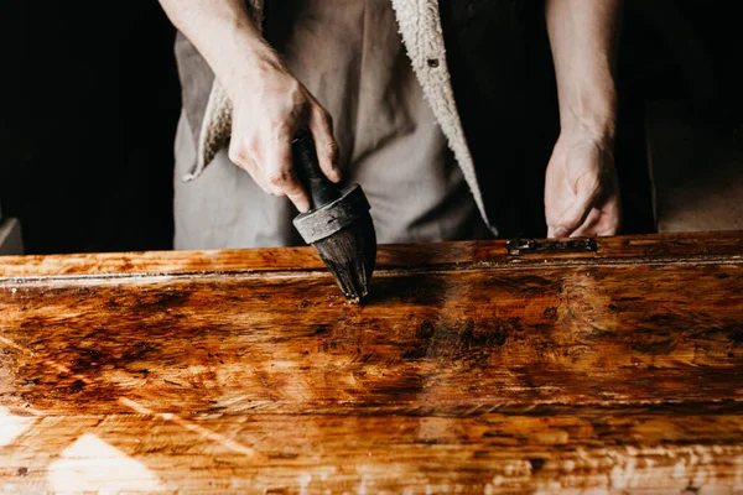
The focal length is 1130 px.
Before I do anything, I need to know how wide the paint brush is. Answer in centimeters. About 6.7 centimetres
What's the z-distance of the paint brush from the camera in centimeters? About 102.7 centimetres
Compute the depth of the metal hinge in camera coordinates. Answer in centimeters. About 116.0 centimetres
